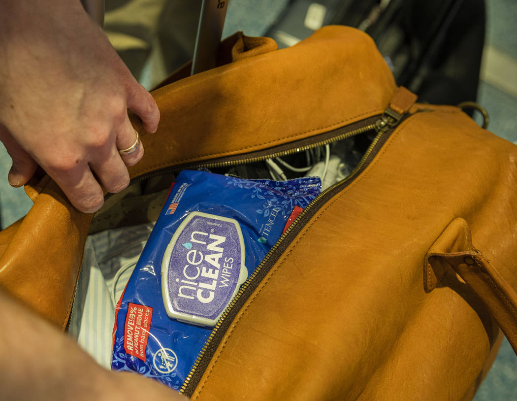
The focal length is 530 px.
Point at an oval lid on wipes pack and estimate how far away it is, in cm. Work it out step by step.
Pixel: (203, 268)
Edge pixels: (188, 322), (217, 216)
Size in pixels = sqrt((217 - 188)^2 + (322 - 216)^2) = 110 px
Physical size ≈ 8.5 cm
Distance = focal length * physical size / size in pixels = 530 * 8.5 / 110 = 41.0 cm
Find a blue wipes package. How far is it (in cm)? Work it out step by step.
Pixel: (198, 266)
Edge pixels: (124, 369), (262, 179)
Size in pixels = sqrt((262 - 124)^2 + (369 - 179)^2) = 235 px
Physical size ≈ 18.2 cm
Distance = focal length * physical size / size in pixels = 530 * 18.2 / 235 = 41.0 cm
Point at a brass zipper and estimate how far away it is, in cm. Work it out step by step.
Pixel: (280, 240)
Edge pixels: (179, 391), (384, 114)
Size in pixels = sqrt((384 - 179)^2 + (391 - 114)^2) = 345 px
Physical size ≈ 25.7 cm
Distance = focal length * physical size / size in pixels = 530 * 25.7 / 345 = 39.5 cm
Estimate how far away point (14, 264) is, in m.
0.34
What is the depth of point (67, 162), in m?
0.32
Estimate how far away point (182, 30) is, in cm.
58.2
